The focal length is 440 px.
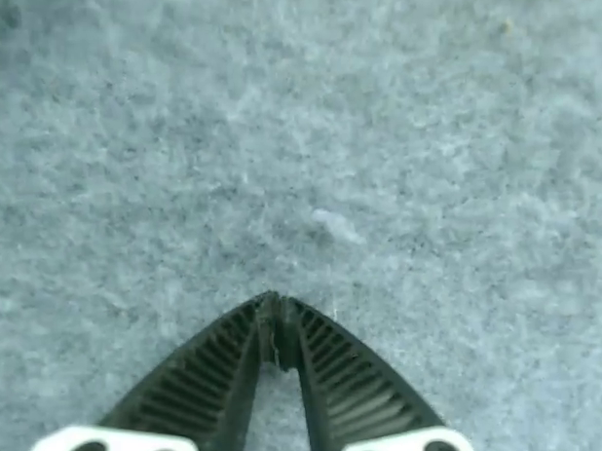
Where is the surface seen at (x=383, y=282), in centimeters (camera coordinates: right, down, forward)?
(2.3, 1.6, 12.3)

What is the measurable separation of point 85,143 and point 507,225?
118 millimetres

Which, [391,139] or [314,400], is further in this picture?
[391,139]

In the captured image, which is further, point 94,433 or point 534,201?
point 534,201

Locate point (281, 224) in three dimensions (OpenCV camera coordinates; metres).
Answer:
(-0.006, 0.000, 0.121)

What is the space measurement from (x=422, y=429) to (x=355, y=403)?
13 millimetres

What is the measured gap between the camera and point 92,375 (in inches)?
4.65

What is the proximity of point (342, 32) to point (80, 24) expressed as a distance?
0.070 m

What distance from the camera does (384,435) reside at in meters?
0.078

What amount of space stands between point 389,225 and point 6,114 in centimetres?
10.6

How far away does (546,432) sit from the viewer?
126 mm

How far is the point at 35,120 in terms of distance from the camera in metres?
0.117

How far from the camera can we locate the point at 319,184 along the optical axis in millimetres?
122

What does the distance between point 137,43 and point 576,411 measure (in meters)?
0.161

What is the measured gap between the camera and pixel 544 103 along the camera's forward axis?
12.5 centimetres

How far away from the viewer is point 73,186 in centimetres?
11.8

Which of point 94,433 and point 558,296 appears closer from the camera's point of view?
point 94,433

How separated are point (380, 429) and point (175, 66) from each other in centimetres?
10.1

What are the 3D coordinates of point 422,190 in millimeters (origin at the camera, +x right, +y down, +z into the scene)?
(34, -10, 124)

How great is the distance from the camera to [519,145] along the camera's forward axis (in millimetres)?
125

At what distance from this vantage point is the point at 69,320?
0.118 meters
